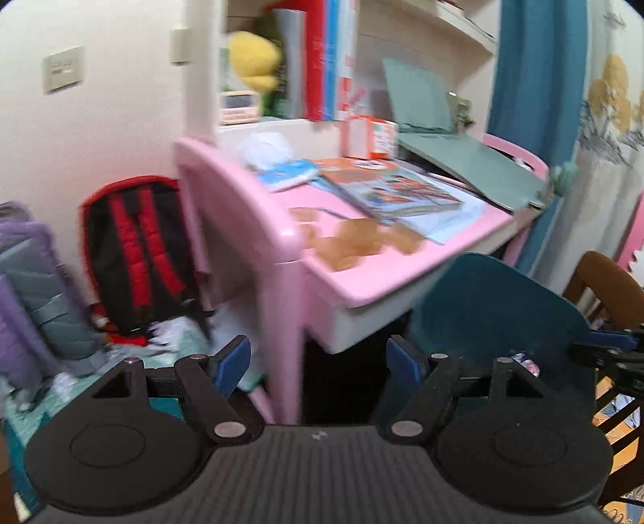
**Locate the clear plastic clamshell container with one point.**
No clear plastic clamshell container in view.

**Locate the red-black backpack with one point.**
<137, 258>

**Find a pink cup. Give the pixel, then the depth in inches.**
Not in this picture.

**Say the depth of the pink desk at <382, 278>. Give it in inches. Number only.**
12.2

